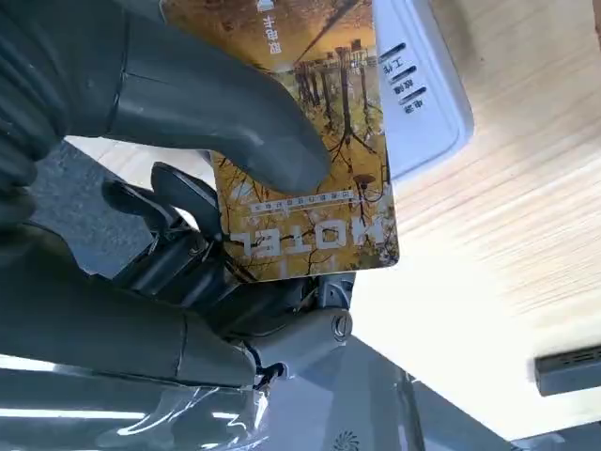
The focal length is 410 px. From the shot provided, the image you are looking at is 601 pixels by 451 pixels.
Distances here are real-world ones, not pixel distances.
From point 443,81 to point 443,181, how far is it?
0.234ft

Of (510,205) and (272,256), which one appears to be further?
(510,205)

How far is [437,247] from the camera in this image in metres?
0.258

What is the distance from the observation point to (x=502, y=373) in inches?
15.24

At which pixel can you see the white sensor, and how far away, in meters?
(419,94), 0.163 meters

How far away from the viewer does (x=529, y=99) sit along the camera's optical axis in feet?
0.603

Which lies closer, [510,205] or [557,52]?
[557,52]

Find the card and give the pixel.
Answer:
(331, 221)

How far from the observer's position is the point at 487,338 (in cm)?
34.3

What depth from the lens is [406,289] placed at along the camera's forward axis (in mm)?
290

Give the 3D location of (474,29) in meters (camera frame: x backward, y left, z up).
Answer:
(-0.163, -0.071, 0.080)

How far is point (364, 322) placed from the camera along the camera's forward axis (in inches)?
12.44

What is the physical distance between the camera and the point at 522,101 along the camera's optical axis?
185 millimetres

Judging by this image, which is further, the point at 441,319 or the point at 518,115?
the point at 441,319

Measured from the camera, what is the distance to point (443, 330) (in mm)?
331

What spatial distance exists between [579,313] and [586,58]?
0.230 meters

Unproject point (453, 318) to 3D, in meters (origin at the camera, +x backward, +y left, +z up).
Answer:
(-0.319, -0.122, -0.075)

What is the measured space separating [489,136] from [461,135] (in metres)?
0.042

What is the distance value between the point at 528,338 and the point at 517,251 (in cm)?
13.0
